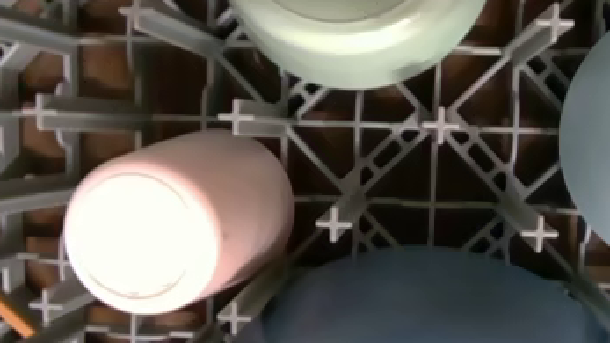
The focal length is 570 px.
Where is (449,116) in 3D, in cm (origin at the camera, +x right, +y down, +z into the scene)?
(7.1, -2.7, 27.5)

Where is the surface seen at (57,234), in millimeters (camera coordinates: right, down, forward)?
(-134, 35, 333)

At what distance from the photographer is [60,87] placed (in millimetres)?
312

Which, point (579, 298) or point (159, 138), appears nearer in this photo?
point (579, 298)

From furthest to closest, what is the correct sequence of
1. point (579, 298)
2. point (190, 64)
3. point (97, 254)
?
1. point (190, 64)
2. point (579, 298)
3. point (97, 254)

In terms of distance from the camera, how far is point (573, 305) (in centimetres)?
21.5

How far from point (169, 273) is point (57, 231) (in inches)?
6.12

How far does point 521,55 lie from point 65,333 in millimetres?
263

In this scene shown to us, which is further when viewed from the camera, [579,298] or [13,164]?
[13,164]

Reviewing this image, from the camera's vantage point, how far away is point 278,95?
29.7cm

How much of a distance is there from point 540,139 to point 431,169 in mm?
56

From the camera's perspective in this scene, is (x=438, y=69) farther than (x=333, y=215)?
Yes

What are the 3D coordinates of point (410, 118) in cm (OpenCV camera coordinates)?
(5.2, -2.6, 27.8)

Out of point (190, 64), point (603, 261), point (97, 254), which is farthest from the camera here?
point (190, 64)

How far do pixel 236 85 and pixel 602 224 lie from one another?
186 mm

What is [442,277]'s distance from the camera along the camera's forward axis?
0.712ft

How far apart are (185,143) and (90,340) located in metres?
0.15

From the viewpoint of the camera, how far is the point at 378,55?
0.697 ft

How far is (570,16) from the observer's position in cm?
26.1

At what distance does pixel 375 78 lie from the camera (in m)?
0.23

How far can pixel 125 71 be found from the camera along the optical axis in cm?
31.8

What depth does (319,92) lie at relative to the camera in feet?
0.94

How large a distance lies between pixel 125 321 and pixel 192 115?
0.12m
